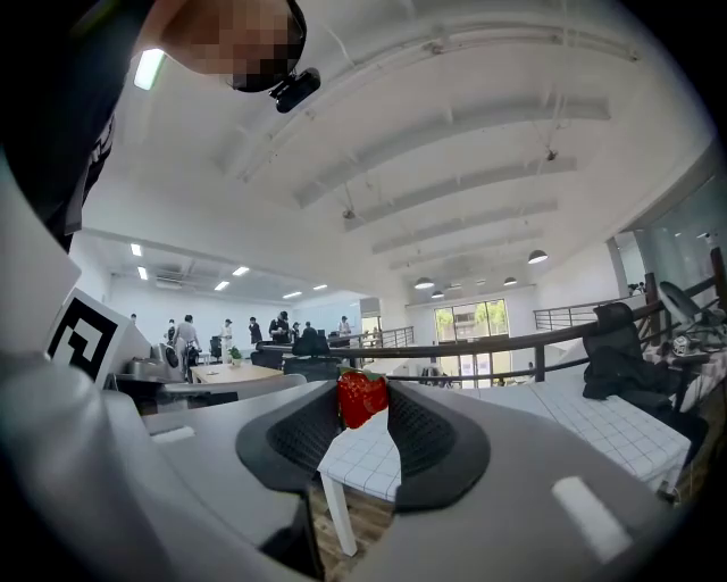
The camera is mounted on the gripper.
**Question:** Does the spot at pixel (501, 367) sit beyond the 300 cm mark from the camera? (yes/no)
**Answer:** yes

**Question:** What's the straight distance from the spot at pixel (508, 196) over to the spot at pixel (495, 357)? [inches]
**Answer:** ~224.7 in

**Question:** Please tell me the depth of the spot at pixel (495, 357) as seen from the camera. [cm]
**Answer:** ~553.2 cm

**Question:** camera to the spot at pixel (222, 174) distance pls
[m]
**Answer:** ~1.705 m

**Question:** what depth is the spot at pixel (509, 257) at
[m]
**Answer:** ~4.793 m

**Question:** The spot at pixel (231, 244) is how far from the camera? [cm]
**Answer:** ~191.4 cm

